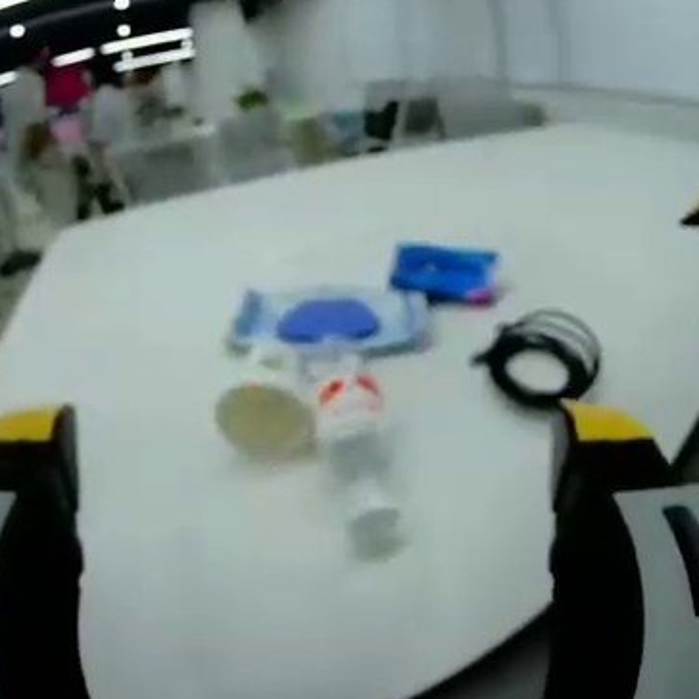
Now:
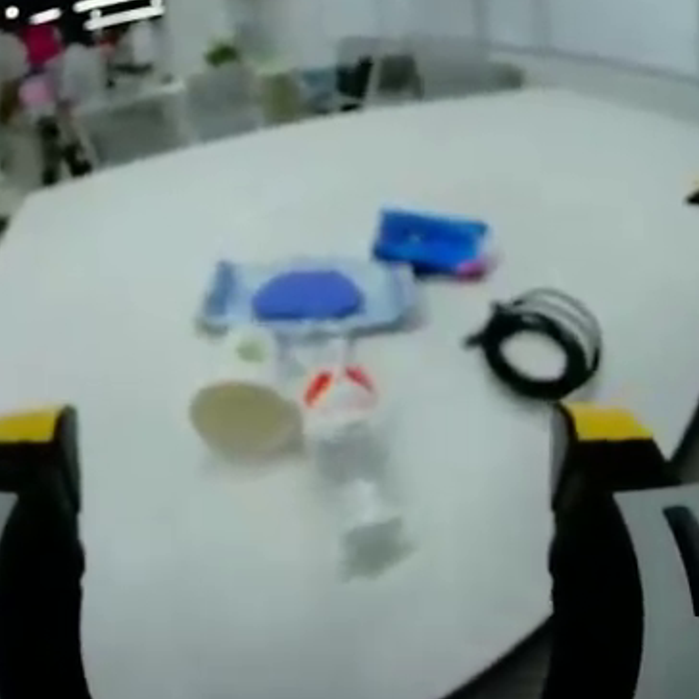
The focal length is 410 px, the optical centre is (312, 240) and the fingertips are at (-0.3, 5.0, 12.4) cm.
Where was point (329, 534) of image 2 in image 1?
[337, 527]
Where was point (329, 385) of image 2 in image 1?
[341, 391]
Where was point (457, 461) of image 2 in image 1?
[461, 465]
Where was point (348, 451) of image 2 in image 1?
[359, 449]
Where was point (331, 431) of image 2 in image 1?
[343, 430]
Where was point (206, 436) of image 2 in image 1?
[230, 439]
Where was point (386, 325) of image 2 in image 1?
[399, 346]
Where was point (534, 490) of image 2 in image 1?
[536, 494]
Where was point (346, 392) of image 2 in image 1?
[357, 398]
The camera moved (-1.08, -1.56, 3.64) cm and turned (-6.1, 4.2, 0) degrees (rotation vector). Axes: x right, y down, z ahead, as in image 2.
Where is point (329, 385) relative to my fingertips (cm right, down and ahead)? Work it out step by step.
Same point in image 1: (341, 391)
Lens distortion: small
Corrected for the turn = (341, 391) rotated by (6.1, -4.2, 0) degrees = (310, 343)
Shift in y = 343 - 385 = -42 px
Pixels from centre = 343 - 240 = 103 px
Depth = (focal length × move down - pixels from centre × move ahead) / shift = (410 × (-1.56) - 103 × 3.64) / (-42) = (-639.6 - 374.92) / (-42) = -1014.52 / (-42) = 24.2 cm
Right of the camera ≈ 1.1 cm
Down from the camera ≈ 9.0 cm
Offset = (right, down, depth) - fingertips = (1.1, 9.0, 24.2) - (-0.3, 5.0, 12.4) = (1.4, 4.0, 11.8) cm
Is that point where the fingertips would close? no
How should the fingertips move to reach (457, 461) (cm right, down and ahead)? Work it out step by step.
Same point in image 1: (461, 465)
Lens distortion: large, but it has little effect on this depth
Corrected for the turn = (461, 465) rotated by (6.1, -4.2, 0) degrees = (421, 407)
Shift in y = 407 - 461 = -54 px
Pixels from centre = 407 - 240 = 167 px
Depth = (focal length × move down - pixels from centre × move ahead) / shift = (410 × (-1.56) - 167 × 3.64) / (-54) = (-639.6 - 607.88) / (-54) = -1247.48 / (-54) = 23.1 cm
Right of the camera ≈ 9.7 cm
Down from the camera ≈ 14.7 cm
Offset = (right, down, depth) - fingertips = (9.7, 14.7, 23.1) - (-0.3, 5.0, 12.4) = (10.0, 9.7, 10.7) cm
Is that point where the fingertips would close? no
